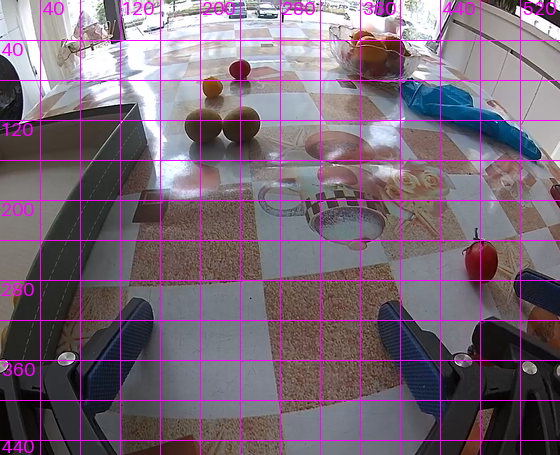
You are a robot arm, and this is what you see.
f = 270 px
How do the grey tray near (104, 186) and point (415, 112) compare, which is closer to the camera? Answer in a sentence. Between point (415, 112) and the grey tray near (104, 186), the nearer to the camera turns out to be the grey tray near (104, 186).
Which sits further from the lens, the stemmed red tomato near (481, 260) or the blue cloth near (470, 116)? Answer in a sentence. In this photo, of the blue cloth near (470, 116) and the stemmed red tomato near (481, 260), the more distant one is the blue cloth.
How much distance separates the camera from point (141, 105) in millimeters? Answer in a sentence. Point (141, 105) is at a depth of 226 millimeters.
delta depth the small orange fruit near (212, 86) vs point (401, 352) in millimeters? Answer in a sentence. How much farther the small orange fruit near (212, 86) is than point (401, 352) from the camera: 136 millimeters.
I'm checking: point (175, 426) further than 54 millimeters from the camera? Yes
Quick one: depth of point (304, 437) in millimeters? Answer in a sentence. Relative to the camera, point (304, 437) sits at a depth of 82 millimeters.
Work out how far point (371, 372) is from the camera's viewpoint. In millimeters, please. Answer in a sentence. The depth at point (371, 372) is 99 millimeters.
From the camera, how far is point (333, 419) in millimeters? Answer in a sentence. The depth at point (333, 419) is 86 millimeters.
